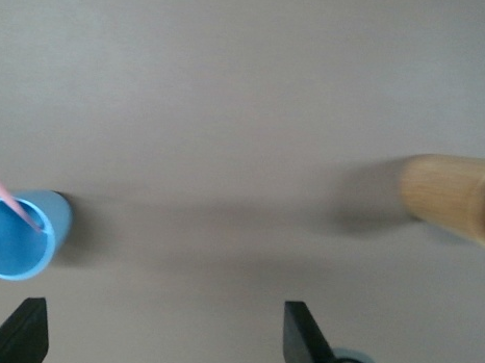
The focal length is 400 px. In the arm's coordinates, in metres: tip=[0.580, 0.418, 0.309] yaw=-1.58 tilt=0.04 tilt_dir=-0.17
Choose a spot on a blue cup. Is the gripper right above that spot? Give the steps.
Blue cup: pixel (7, 248)
Spot straight below the gripper: (182, 195)
Offset right in the image: about -0.182 m
Offset up in the image: about -0.043 m
Image right, in the arm's axes = (cos(yaw), sin(yaw)) = (cos(-1.58), sin(-1.58)) = (-0.009, -1.000)
Image up, in the arm's axes = (-sin(yaw), cos(yaw)) = (1.000, -0.009)
Move = offset right * image right + offset up * image up = -0.182 * (-0.009, -1.000) + (-0.043) * (1.000, -0.009) = (-0.041, 0.182) m
Target = tip + move = (0.580, 0.418) + (-0.041, 0.182) = (0.539, 0.600) m
Length of the move = sqrt((-0.041)^2 + 0.182^2) = 0.187 m
Lined up (within 0.02 m)? 0.187 >= 0.02, so no
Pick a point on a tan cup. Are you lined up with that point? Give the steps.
Tan cup: pixel (475, 198)
Spot straight below the gripper: (182, 195)
Offset right in the image: about 0.265 m
Offset up in the image: about 0.010 m
Image right, in the arm's axes = (cos(yaw), sin(yaw)) = (cos(-1.58), sin(-1.58)) = (-0.009, -1.000)
Image up, in the arm's axes = (-sin(yaw), cos(yaw)) = (1.000, -0.009)
Move = offset right * image right + offset up * image up = 0.265 * (-0.009, -1.000) + 0.010 * (1.000, -0.009) = (0.008, -0.265) m
Target = tip + move = (0.580, 0.418) + (0.008, -0.265) = (0.588, 0.153) m
Length of the move = sqrt(0.008^2 + (-0.265)^2) = 0.265 m
Lined up (within 0.02 m)? 0.265 >= 0.02, so no
